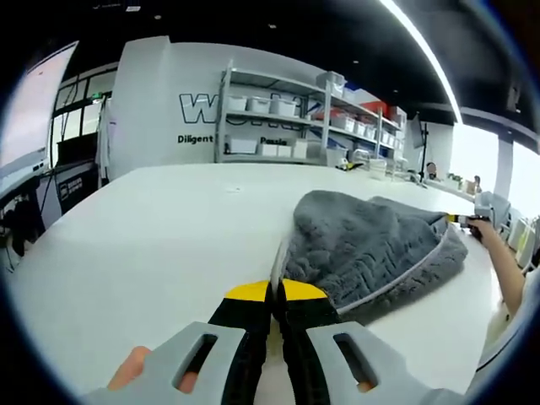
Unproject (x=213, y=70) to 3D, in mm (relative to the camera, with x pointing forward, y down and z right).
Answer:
(2020, -1961, -902)

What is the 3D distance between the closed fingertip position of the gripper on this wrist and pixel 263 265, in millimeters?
69

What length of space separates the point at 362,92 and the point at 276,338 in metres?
4.780

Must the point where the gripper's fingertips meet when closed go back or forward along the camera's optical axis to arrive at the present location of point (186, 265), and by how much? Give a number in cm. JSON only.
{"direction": "forward", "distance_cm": 4.7}

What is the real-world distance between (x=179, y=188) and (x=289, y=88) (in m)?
2.603

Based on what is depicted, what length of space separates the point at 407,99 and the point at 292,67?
10.685 ft

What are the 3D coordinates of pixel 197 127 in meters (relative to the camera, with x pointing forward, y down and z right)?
(2.241, -1.065, -1.097)

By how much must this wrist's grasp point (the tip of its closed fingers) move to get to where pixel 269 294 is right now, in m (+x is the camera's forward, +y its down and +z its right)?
(-0.023, 0.007, 0.000)

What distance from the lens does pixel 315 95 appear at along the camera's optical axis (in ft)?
8.401

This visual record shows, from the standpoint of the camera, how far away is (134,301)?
0.343 ft

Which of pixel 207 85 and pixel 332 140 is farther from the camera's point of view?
pixel 332 140

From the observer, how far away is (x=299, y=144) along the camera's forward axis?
8.576 feet

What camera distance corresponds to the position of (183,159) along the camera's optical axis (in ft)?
7.567

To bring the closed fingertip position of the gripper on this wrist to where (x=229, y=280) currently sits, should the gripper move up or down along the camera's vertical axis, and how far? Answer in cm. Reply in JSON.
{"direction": "down", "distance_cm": 2.7}

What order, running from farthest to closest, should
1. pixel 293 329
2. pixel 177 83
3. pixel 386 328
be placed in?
pixel 177 83
pixel 386 328
pixel 293 329

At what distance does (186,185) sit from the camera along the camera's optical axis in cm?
48.8

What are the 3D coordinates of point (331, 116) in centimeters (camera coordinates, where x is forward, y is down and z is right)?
(313.4, -169.1, 113.9)

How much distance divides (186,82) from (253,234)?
107.18 inches

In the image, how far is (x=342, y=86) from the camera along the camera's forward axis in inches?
93.36

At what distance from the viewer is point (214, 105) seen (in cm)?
223.5

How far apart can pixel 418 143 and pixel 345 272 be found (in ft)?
7.682

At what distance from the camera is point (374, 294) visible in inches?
4.81

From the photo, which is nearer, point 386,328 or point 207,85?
point 386,328

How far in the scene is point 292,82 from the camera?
6.700 feet

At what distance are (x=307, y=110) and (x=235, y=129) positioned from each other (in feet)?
4.360

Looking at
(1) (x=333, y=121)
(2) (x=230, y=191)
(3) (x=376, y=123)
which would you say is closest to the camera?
(2) (x=230, y=191)

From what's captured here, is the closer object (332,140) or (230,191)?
(230,191)
